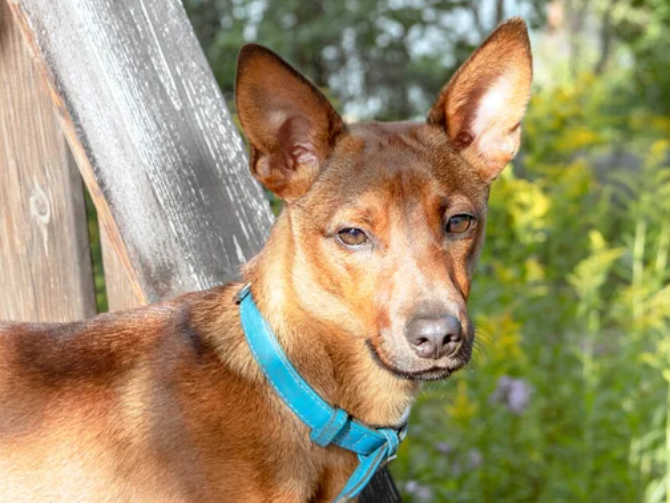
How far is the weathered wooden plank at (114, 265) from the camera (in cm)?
252.5
